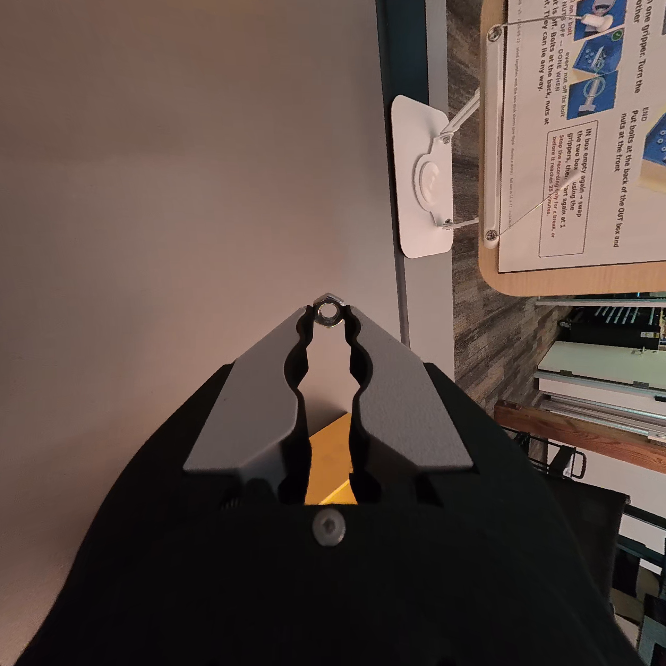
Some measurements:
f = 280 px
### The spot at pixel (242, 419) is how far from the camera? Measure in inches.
Close to 2.9 in.

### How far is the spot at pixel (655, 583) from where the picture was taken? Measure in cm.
Depth: 175.9 cm.

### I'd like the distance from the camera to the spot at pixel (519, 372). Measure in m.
3.233 m.

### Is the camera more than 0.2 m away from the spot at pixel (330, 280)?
Yes.

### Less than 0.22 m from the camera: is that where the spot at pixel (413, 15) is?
No.

